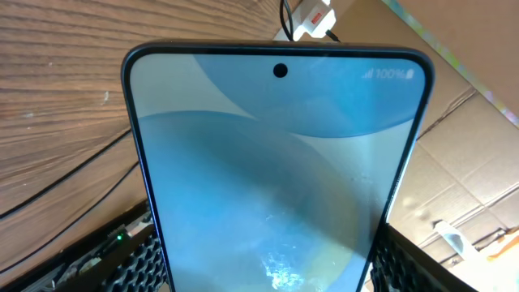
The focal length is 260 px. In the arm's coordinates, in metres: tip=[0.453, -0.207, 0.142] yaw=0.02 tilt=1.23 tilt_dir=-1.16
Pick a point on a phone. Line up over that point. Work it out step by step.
Phone: pixel (276, 178)
Where the gripper would land: (257, 239)
Gap right in the image ≈ 0.021 m
Gap up in the image ≈ 0.021 m
Image right, in the arm's axes = (cos(yaw), sin(yaw)) = (cos(0.02), sin(0.02)) = (1.000, 0.020)
Image up, in the arm's axes = (-sin(yaw), cos(yaw)) = (-0.020, 1.000)
Move = gap right × image right + gap up × image up = 0.021 × (1.000, 0.020) + 0.021 × (-0.020, 1.000) = (0.021, 0.021) m
Target = tip + move = (0.453, -0.207) + (0.021, 0.021) = (0.474, -0.186) m
Distance to move = √(0.021² + 0.021²) = 0.030 m
Lined up before moving (within 0.02 m)? 0.030 ≥ 0.02, so no
